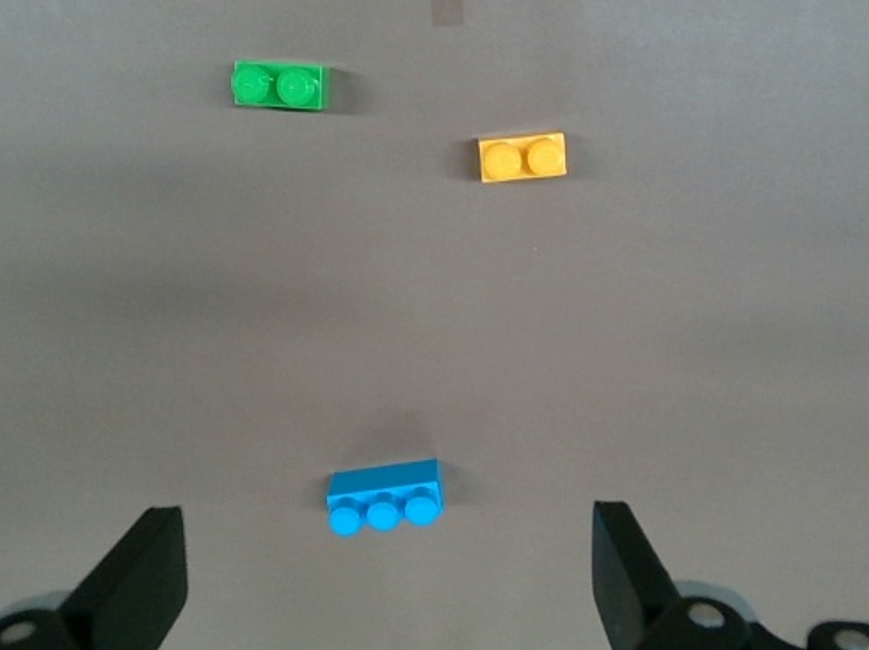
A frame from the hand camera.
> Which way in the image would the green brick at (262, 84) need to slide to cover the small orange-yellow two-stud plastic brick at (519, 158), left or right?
right
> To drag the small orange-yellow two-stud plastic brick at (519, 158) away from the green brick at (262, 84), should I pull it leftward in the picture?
no
